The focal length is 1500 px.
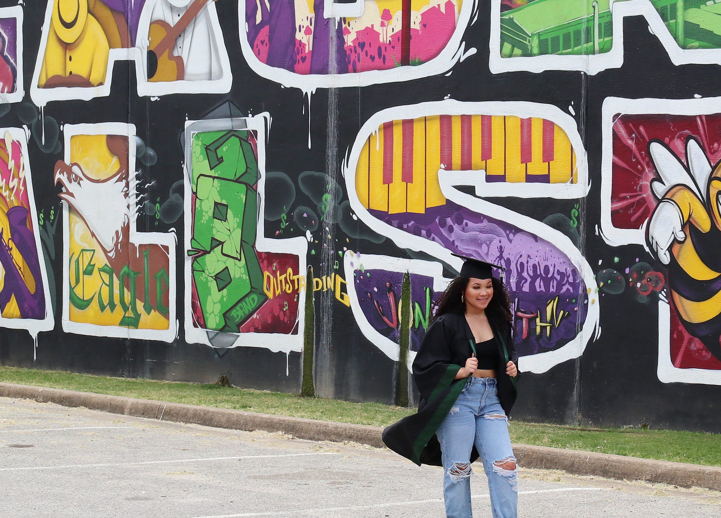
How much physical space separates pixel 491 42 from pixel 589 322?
321 cm

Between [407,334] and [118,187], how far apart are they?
5.62 m

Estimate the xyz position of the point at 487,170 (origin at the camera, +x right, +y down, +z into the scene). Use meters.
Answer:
(1.37, -0.96, 16.18)

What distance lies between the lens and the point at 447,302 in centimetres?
898

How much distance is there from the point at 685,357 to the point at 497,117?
3385 mm

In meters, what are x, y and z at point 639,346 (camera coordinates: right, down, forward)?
(2.77, 0.87, 14.89)

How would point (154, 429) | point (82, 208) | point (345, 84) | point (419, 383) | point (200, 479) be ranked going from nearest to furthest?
1. point (419, 383)
2. point (200, 479)
3. point (154, 429)
4. point (345, 84)
5. point (82, 208)

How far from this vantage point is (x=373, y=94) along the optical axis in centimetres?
1732

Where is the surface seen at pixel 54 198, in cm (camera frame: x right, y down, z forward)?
(-429, -85, 2119)

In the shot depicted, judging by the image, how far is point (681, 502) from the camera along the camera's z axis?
10.9 m

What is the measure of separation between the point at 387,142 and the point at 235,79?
105 inches

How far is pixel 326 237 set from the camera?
17843 millimetres

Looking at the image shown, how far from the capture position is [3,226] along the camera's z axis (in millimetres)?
21952

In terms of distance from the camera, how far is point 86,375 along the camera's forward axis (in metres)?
20.5

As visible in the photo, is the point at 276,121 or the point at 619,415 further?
the point at 276,121

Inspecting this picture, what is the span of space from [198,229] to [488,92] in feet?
15.8

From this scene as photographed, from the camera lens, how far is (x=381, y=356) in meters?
17.3

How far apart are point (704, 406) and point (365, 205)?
16.0 ft

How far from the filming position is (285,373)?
1830 centimetres

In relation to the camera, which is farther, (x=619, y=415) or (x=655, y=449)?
(x=619, y=415)

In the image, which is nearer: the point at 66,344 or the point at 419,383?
the point at 419,383

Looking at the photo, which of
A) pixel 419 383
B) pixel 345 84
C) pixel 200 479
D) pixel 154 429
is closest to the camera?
pixel 419 383

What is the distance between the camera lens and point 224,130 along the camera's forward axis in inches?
744
